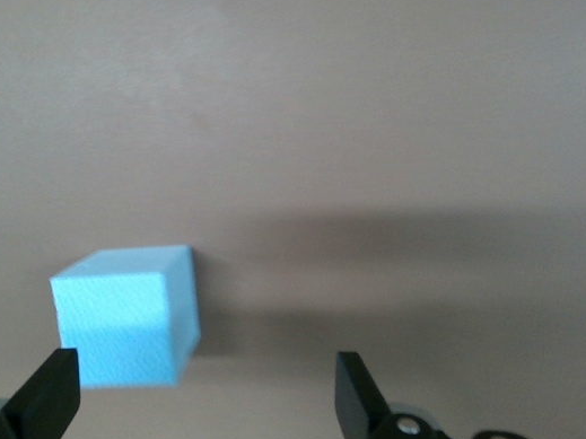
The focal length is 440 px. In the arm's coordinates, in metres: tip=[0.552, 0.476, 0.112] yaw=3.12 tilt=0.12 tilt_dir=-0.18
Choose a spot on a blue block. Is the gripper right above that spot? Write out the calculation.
Blue block: pixel (125, 301)
Spot straight below the gripper: (241, 280)
Error right in the image ≈ -0.049 m
Error up in the image ≈ 0.007 m (measured in the arm's xy plane; from this camera angle, the point appears below the landing spot)
Image right, in the arm's axes = (cos(yaw), sin(yaw)) = (cos(3.12), sin(3.12)) = (-1.000, 0.022)
Image up, in the arm's axes = (-sin(yaw), cos(yaw)) = (-0.022, -1.000)
Move = error right * image right + error up * image up = -0.049 * (-1.000, 0.022) + 0.007 * (-0.022, -1.000) = (0.049, -0.008) m
Target = tip + move = (0.552, 0.476) + (0.049, -0.008) = (0.601, 0.468) m
Distance to move = sqrt(0.049^2 + (-0.008)^2) = 0.050 m
Lined up (within 0.02 m)? 0.050 >= 0.02, so no
